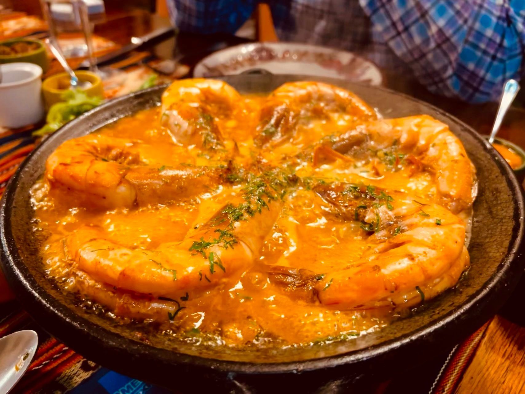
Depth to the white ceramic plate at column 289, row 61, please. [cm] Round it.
74cm
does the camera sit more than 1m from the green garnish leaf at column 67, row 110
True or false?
False
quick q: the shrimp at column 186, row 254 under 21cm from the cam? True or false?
False
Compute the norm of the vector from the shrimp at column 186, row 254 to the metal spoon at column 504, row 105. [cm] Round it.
37cm
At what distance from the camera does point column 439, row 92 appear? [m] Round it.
0.75m
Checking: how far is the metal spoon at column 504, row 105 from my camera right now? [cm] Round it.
59cm
